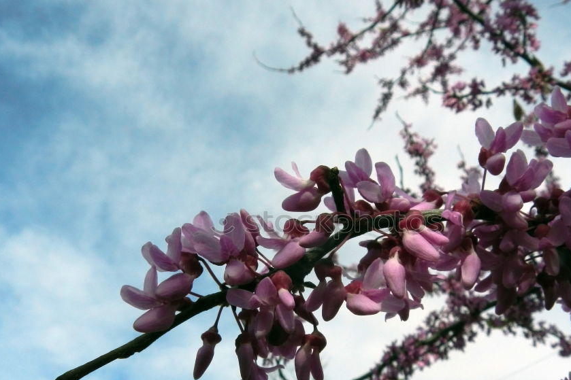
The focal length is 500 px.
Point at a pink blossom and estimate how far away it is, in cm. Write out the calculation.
Pixel: (158, 300)
Edge pixels: (133, 324), (191, 276)
Size in the image = √((191 - 133)² + (324 - 276)²) = 75 px
Physical size ≈ 1.1 cm
Distance from the camera = focal length · physical size / size in the image = 500 · 1.1 / 75 = 7.3 cm
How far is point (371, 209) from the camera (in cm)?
8.2
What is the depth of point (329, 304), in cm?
7.6
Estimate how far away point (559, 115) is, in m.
0.093
